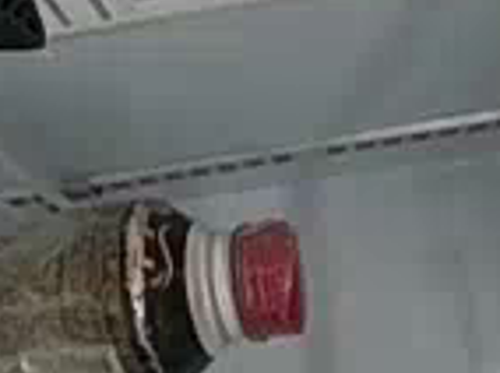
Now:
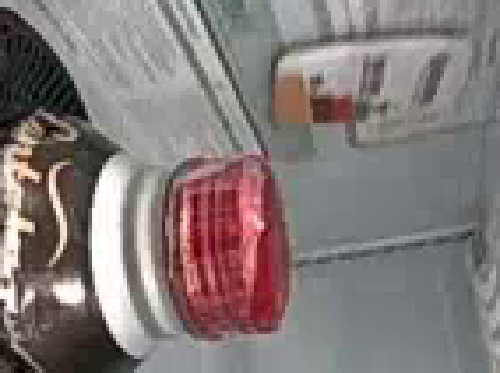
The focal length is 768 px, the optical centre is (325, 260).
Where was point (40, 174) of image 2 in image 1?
moved
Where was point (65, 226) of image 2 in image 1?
moved
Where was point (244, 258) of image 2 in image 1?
moved
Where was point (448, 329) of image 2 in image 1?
out of view
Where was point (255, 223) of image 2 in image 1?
moved
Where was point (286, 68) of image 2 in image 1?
out of view
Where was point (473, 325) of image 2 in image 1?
out of view
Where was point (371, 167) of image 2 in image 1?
out of view
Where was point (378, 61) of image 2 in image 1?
out of view
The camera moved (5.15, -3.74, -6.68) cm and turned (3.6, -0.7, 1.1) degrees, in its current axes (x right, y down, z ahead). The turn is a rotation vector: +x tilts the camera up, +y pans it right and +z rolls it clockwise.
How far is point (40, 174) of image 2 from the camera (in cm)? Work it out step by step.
Match in image 1: it moved, so can't triangulate
Depth ≈ 13.5 cm
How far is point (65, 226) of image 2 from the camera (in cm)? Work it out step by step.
Match in image 1: it moved, so can't triangulate
Depth ≈ 13.4 cm
